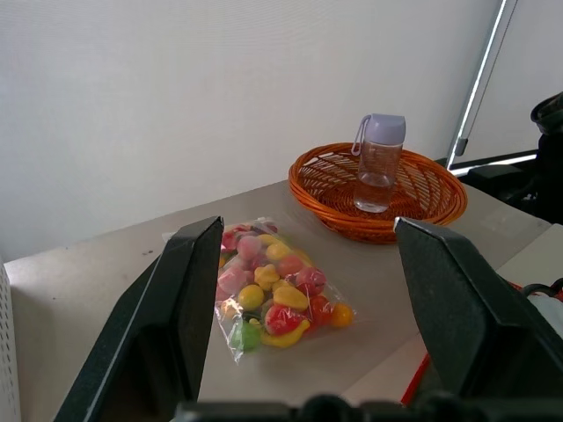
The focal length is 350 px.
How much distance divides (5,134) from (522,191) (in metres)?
1.07

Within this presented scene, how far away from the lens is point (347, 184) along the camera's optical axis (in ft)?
1.96

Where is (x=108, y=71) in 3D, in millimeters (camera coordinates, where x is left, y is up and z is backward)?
(249, 202, -491)

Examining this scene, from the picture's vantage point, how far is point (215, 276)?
0.09 meters

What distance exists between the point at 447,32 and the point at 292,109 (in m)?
0.47

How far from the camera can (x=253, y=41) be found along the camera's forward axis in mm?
587

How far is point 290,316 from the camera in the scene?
29.9cm

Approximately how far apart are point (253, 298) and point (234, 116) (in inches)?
16.27

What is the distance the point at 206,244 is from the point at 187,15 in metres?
0.54

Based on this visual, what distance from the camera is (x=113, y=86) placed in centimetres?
50.4

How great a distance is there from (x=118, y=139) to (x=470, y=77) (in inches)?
37.78

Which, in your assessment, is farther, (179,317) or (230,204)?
(230,204)

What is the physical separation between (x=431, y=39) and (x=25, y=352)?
951mm

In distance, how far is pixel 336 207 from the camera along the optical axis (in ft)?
1.77

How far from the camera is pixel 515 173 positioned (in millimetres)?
859

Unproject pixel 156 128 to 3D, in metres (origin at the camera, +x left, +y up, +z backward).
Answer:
(0.207, 0.137, -0.565)

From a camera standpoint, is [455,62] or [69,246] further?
[455,62]

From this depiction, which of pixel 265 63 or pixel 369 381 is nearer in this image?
pixel 369 381

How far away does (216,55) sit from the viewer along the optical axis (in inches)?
22.27

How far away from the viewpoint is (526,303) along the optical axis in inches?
2.49

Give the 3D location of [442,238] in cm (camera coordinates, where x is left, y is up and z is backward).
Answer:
(-3.7, -0.6, -7.9)

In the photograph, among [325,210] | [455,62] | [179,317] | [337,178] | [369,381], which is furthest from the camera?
[455,62]

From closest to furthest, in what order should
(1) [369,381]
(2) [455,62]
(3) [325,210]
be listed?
(1) [369,381]
(3) [325,210]
(2) [455,62]
